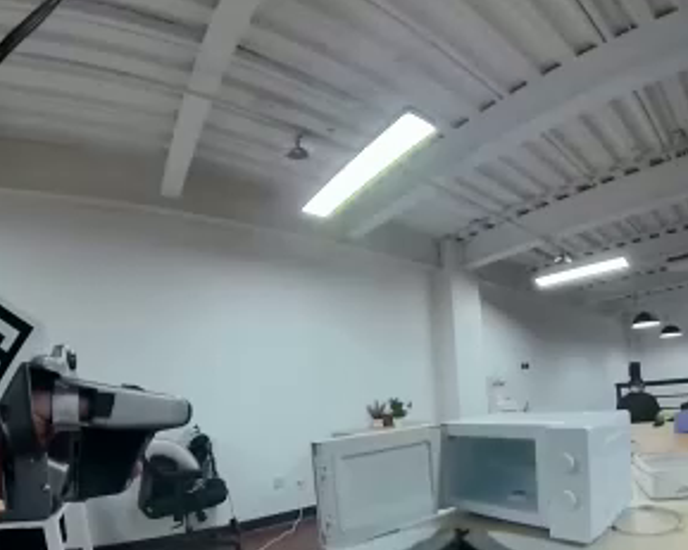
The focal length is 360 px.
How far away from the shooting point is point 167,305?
2.81 m

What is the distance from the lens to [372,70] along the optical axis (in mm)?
2115

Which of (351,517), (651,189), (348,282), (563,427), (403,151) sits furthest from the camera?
(348,282)

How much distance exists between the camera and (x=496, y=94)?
2130 millimetres

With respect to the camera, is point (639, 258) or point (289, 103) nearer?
point (289, 103)

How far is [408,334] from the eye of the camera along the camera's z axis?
3.80m

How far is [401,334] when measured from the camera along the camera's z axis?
148.18 inches

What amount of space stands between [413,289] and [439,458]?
3.24 meters

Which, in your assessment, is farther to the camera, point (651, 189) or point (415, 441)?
point (651, 189)

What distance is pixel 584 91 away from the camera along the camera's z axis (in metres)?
1.61

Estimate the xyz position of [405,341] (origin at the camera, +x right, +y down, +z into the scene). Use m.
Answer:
(0.643, 0.701, 3.764)

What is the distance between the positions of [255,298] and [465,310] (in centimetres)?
228.1

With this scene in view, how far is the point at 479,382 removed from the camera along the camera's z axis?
3.76 meters

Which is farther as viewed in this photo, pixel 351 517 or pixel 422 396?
pixel 422 396

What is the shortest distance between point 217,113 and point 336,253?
1660mm

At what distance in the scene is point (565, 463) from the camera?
1.641ft

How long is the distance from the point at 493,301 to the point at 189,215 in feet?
11.82

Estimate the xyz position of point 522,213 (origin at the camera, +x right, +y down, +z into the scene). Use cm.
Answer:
(183.0, -72.5, 352.1)

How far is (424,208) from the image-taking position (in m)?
3.62

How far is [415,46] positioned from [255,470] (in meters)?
3.11

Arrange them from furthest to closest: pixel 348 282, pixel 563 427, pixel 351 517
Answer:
pixel 348 282 → pixel 351 517 → pixel 563 427

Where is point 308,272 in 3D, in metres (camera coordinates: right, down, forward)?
(-0.328, -0.024, 3.451)

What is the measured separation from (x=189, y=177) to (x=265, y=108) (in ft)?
3.26
